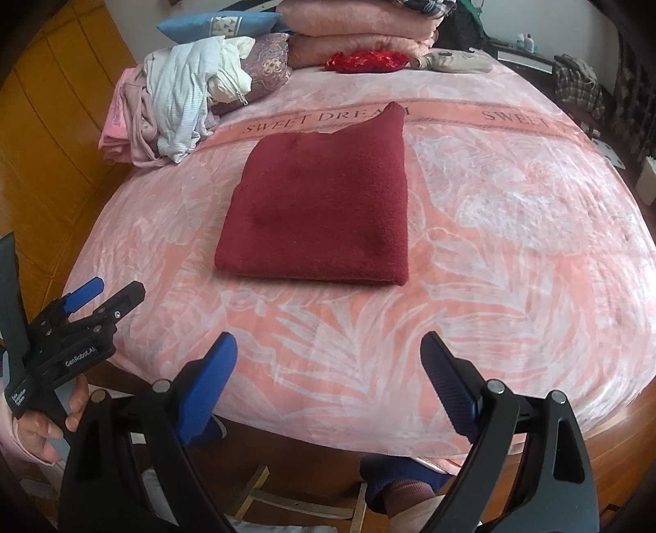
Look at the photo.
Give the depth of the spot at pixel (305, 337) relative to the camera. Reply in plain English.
It's roughly 257mm from the lens.

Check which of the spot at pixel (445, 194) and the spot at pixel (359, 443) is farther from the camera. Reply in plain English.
My answer is the spot at pixel (445, 194).

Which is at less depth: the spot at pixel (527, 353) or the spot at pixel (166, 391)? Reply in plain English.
The spot at pixel (166, 391) is closer.

